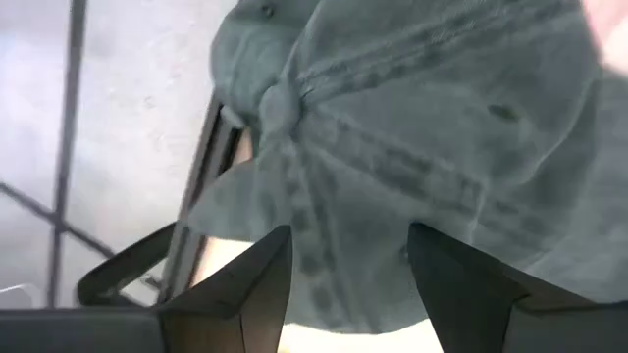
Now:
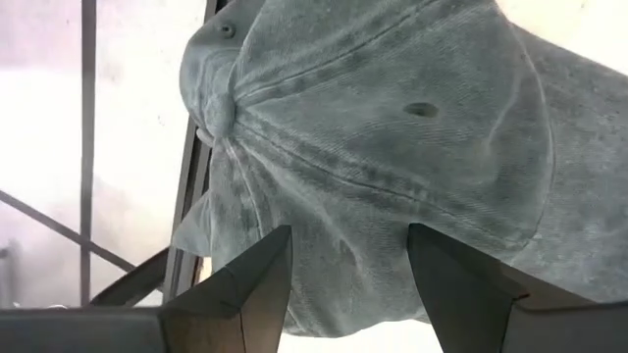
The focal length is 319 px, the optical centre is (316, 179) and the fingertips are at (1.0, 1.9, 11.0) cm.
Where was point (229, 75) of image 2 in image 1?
[286, 62]
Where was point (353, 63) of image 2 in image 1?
[428, 60]
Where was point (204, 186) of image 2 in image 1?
[220, 169]
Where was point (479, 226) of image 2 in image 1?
[519, 227]
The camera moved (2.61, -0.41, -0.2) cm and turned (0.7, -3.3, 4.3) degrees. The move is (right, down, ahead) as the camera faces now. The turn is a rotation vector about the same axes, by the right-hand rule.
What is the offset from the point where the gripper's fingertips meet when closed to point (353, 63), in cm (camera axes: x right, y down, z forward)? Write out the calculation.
Same point in image 1: (428, 60)
Lens distortion: small
Without the rotation = (428, 60) rotated by (-0.7, 3.3, -4.3) degrees = (439, 53)
Parallax in x = 439 - 353 = 86 px
Pixels from centre = 439 - 316 = 123 px
Depth = (focal length * move right - pixels from centre * move ahead) / parallax = (319 * 2.61 - 123 * (-0.2)) / 86 = (832.59 - (-24.6)) / 86 = 857.19 / 86 = 10.0 cm
Right of the camera = (x - centre x) * depth / focal length = (353 - 316) * 10.0 / 319 = 1.2 cm
Down from the camera = (y - centre y) * depth / focal length = (63 - 179) * 10.0 / 319 = -3.6 cm
Offset = (right, down, depth) - fingertips = (1.2, -3.6, 10.0) - (1.0, 1.9, 11.0) = (0.2, -5.5, -1.0) cm
Would the fingertips close on that exact spot? no
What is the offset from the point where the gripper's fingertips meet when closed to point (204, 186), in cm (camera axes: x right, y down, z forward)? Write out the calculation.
Same point in image 1: (220, 169)
Lens distortion: small
Without the rotation = (220, 169) rotated by (-0.7, 3.3, -4.3) degrees = (239, 179)
Parallax in x = 239 - 204 = 35 px
Pixels from centre = 239 - 316 = -77 px
Depth = (focal length * move right - pixels from centre * move ahead) / parallax = (319 * 2.61 - (-77) * (-0.2)) / 35 = (832.59 - 15.4) / 35 = 817.19 / 35 = 23.3 cm
Right of the camera = (x - centre x) * depth / focal length = (204 - 316) * 23.3 / 319 = -8.2 cm
Down from the camera = (y - centre y) * depth / focal length = (186 - 179) * 23.3 / 319 = 0.5 cm
Offset = (right, down, depth) - fingertips = (-8.2, 0.5, 23.3) - (1.0, 1.9, 11.0) = (-9.2, -1.4, 12.3) cm
Would the fingertips close on that exact spot? no
